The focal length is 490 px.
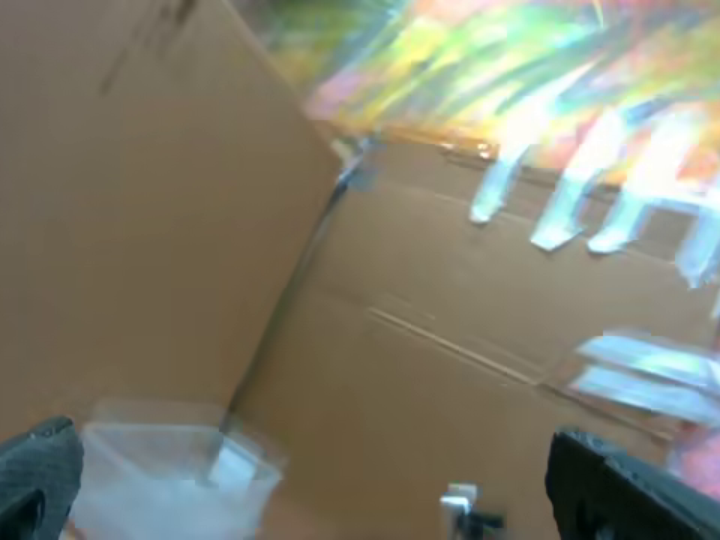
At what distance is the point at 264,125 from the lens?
0.89m

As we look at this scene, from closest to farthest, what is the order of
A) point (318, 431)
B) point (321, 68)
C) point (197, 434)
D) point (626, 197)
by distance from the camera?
point (197, 434) → point (626, 197) → point (318, 431) → point (321, 68)

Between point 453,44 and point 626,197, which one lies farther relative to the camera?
point 453,44

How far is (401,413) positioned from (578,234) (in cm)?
51.0

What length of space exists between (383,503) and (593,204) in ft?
2.42

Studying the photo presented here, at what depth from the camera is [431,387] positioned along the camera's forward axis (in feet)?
3.38

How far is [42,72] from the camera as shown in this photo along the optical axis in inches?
21.06

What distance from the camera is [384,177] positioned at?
1.21 metres

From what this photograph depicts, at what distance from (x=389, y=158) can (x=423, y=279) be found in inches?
12.90

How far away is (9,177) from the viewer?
54.5 centimetres

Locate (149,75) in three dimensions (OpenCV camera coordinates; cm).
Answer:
(-29.3, -27.0, 65.1)

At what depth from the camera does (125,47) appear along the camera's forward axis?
60.8cm

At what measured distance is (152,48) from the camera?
640mm

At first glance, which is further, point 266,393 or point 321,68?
point 321,68

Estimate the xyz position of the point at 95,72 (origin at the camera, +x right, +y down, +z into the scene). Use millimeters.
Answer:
(-335, -250, 585)

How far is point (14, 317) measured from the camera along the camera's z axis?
2.002ft

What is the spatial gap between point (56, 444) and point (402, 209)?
3.634ft
